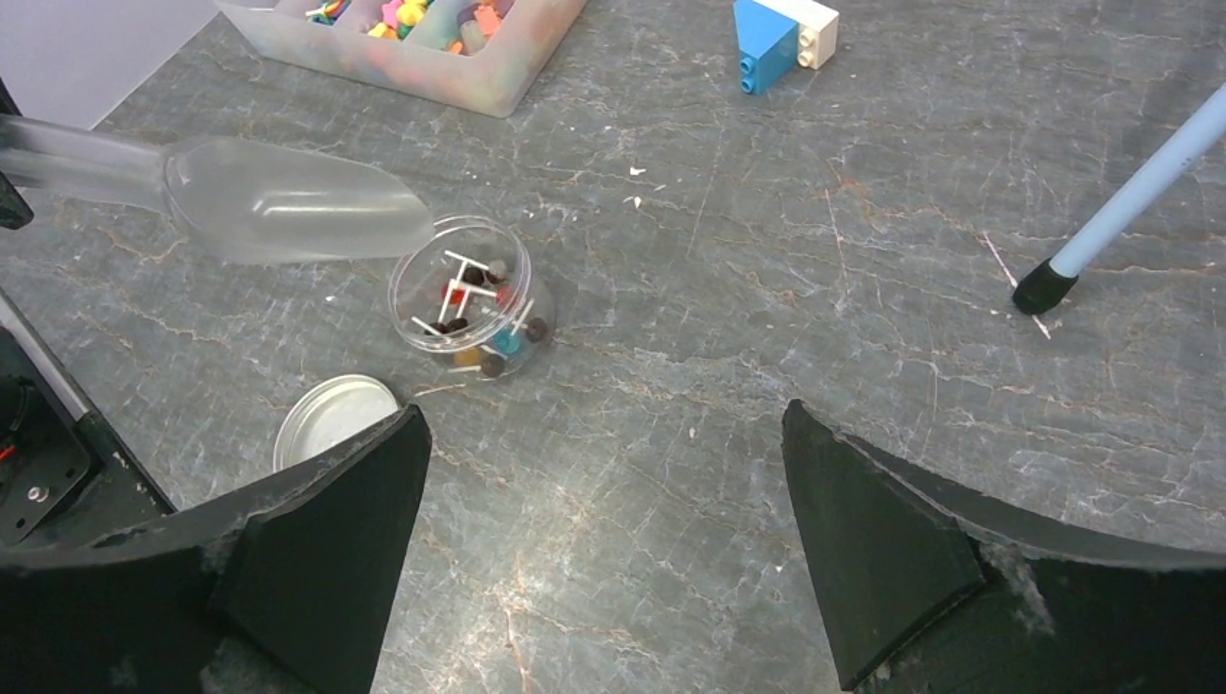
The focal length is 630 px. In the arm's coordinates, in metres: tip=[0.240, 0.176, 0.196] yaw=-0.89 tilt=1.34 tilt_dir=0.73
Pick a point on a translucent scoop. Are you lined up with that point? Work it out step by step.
Translucent scoop: at (269, 203)
Where the gripper would land if lowered vertically: (687, 540)
Gap right in the picture ≈ -0.163 m
Gap up in the picture ≈ 0.128 m
Picture right, in the arm's axes = (cos(yaw), sin(yaw)) = (cos(-0.89), sin(-0.89)) = (0.629, -0.777)
Picture up, in the arm's axes = (-sin(yaw), cos(yaw)) = (0.777, 0.629)
Move = gap right × picture right + gap up × picture up = -0.163 × (0.629, -0.777) + 0.128 × (0.777, 0.629) = (-0.003, 0.207) m
Target = tip + move = (0.240, 0.176) + (-0.003, 0.207) = (0.237, 0.383) m
Length of the move = √((-0.003)² + 0.207²) = 0.207 m
Lined up (within 0.02 m)? 0.207 ≥ 0.02, so no
